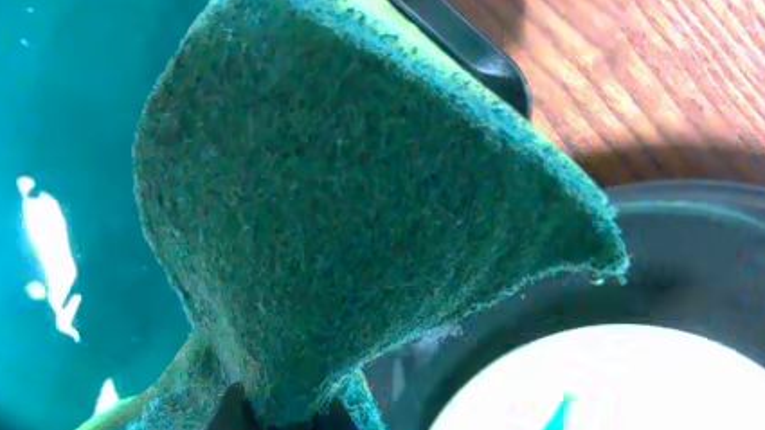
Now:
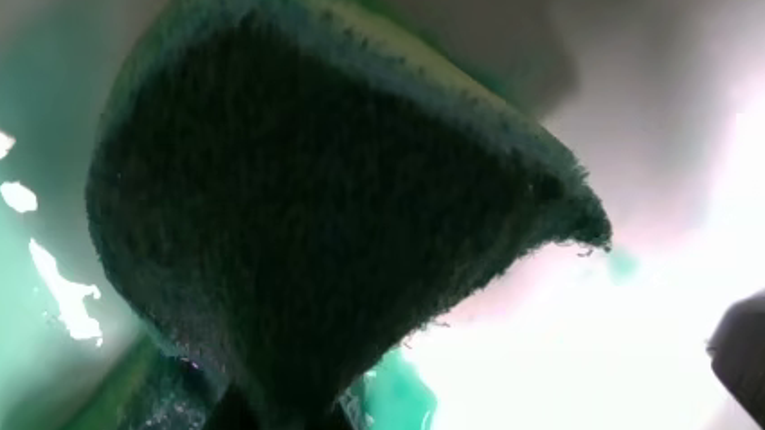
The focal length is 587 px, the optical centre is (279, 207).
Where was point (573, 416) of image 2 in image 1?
out of view
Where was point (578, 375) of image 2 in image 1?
out of view
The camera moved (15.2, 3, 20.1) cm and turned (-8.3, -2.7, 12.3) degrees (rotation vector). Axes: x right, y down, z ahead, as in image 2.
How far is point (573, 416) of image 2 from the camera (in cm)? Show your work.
In image 1: out of view, so can't triangulate
Depth ≈ 12.4 cm
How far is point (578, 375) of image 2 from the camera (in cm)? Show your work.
In image 1: out of view, so can't triangulate
Depth ≈ 12.0 cm
